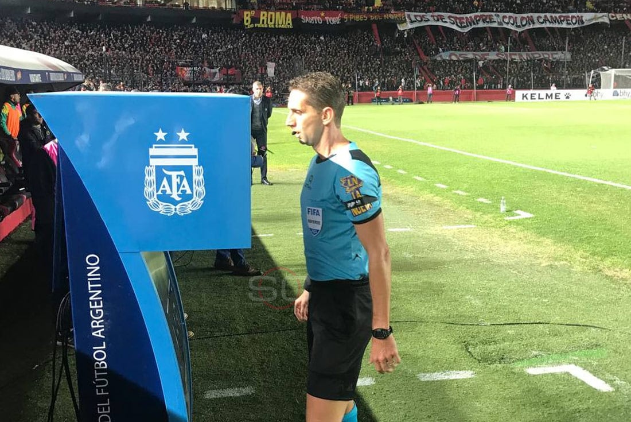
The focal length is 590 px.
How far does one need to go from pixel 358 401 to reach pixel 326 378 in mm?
1335

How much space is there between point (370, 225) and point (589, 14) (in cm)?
6651

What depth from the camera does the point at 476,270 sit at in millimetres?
6699

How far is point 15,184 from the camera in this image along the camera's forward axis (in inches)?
404

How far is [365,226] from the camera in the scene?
2.51 metres

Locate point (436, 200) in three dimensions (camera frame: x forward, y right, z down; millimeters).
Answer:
(10578, 2172, -185)

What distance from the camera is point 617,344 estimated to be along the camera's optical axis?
4703 millimetres

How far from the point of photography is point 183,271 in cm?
678

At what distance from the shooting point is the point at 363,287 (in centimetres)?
272

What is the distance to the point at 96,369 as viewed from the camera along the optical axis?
8.05 ft

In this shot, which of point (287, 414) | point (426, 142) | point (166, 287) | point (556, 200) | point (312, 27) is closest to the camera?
point (166, 287)

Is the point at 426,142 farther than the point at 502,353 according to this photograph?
Yes

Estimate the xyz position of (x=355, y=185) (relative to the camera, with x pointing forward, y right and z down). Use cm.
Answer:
(250, 17, -11)

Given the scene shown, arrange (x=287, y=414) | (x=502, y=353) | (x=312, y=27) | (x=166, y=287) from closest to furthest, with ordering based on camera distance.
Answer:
(x=166, y=287) → (x=287, y=414) → (x=502, y=353) → (x=312, y=27)

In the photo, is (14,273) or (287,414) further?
(14,273)

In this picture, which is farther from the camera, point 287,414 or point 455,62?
point 455,62

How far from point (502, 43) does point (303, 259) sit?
5755cm

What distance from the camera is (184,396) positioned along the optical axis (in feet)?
8.45

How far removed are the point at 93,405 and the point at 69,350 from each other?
105 inches

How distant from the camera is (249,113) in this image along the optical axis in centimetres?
211

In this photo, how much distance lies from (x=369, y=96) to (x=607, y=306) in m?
44.6

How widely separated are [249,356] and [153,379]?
2.15 m

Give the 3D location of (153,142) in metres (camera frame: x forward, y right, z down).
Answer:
(2.11, -0.58, -0.24)
